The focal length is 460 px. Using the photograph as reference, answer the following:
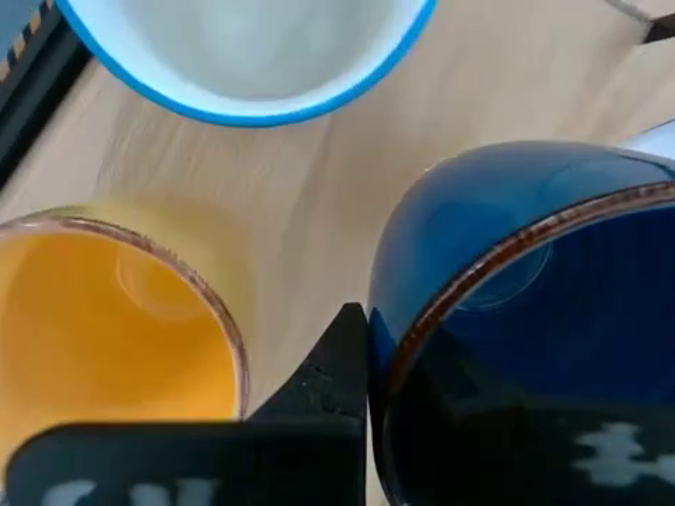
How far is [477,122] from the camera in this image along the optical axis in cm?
20.3

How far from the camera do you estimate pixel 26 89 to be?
21.6 cm

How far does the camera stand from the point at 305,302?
218 mm

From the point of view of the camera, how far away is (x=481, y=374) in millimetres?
69

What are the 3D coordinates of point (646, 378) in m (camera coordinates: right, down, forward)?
(0.082, 0.033, 0.123)

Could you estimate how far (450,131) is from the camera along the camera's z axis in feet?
0.665

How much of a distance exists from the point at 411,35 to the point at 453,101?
0.363 ft

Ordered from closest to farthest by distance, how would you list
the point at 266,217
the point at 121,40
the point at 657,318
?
1. the point at 121,40
2. the point at 657,318
3. the point at 266,217

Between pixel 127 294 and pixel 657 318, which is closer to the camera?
pixel 657 318

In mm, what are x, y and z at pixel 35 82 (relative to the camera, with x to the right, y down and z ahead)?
(-147, -83, 215)

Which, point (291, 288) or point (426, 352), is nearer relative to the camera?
point (426, 352)

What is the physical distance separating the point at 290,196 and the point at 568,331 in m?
0.123

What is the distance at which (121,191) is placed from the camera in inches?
7.84

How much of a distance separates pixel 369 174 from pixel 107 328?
131 millimetres

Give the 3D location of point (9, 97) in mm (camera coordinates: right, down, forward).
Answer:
(-158, -75, 212)

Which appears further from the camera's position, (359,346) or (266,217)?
(266,217)

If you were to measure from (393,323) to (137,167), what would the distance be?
160 mm

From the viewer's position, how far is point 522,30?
19.5 cm

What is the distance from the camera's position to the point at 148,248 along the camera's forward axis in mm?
108

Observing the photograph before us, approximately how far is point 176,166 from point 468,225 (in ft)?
0.498

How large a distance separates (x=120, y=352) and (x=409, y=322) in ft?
0.503

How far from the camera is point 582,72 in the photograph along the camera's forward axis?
0.203 metres

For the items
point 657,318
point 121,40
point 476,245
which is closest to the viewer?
point 476,245
